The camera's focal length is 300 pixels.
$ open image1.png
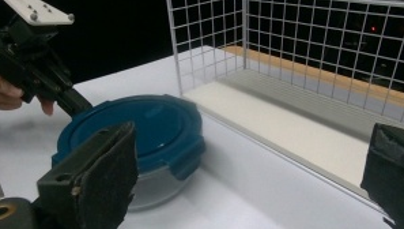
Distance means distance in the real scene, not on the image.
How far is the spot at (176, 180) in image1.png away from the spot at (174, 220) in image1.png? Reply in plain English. Roughly 3.8 centimeters in a straight line.
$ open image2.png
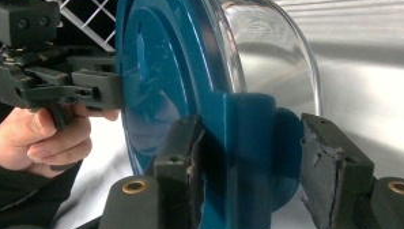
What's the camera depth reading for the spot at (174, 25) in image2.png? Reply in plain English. The spot at (174, 25) in image2.png sits about 10.8 centimeters away.
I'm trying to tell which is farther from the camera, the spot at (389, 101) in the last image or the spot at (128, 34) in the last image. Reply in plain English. I think the spot at (128, 34) in the last image.
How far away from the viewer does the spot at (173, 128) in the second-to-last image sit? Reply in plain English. 31.0 centimeters, roughly.
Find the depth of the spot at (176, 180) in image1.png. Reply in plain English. The spot at (176, 180) in image1.png sits about 29.4 centimeters away.
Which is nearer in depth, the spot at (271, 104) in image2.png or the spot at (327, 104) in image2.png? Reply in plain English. The spot at (271, 104) in image2.png is closer.
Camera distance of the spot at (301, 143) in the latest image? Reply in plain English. About 9.7 centimeters from the camera.
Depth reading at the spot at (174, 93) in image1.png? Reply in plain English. 53.4 centimeters.
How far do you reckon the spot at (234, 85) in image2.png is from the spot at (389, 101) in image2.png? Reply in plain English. Somewhere around 11.3 centimeters.
